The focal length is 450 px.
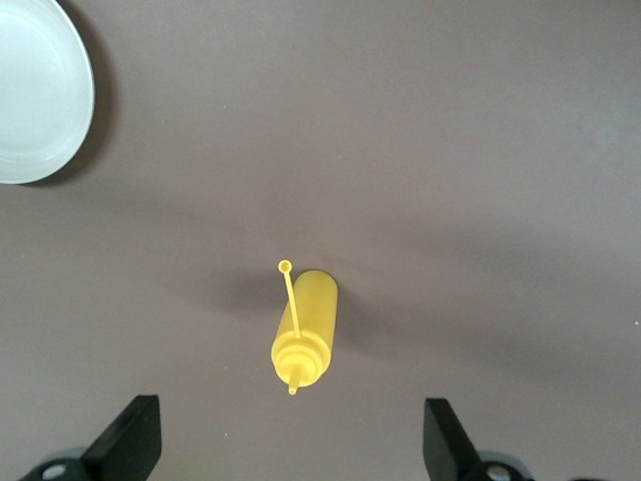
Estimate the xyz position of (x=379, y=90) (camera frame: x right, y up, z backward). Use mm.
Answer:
(55, 141, -422)

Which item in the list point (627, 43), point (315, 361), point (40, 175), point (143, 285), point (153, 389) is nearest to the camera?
point (315, 361)

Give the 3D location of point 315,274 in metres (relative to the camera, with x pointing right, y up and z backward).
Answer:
(-0.005, -0.034, -0.461)

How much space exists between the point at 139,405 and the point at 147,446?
14 mm

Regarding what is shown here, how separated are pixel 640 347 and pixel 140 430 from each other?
53.4 centimetres

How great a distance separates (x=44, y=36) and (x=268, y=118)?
0.22m

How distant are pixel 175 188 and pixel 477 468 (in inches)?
16.58

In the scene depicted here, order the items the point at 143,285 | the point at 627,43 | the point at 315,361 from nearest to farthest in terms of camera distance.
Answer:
1. the point at 315,361
2. the point at 627,43
3. the point at 143,285

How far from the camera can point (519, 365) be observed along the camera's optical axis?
497 mm

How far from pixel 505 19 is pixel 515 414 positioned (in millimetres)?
421

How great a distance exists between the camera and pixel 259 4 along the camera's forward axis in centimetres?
40.8

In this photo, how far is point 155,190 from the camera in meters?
0.47

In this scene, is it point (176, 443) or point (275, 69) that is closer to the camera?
point (275, 69)

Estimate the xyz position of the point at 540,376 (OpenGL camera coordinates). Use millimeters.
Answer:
(247, -153, -499)

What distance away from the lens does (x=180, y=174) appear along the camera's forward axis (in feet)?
1.51

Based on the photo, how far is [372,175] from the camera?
44.6 centimetres

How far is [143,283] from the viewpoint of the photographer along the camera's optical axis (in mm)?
503

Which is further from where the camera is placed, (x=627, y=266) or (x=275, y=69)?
(x=627, y=266)

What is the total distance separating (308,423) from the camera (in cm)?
54.4

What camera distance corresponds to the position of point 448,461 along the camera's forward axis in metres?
0.12

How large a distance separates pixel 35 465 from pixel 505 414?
60.7 cm

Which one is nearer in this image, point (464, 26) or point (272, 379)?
point (464, 26)

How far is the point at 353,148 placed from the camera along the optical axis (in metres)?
0.44
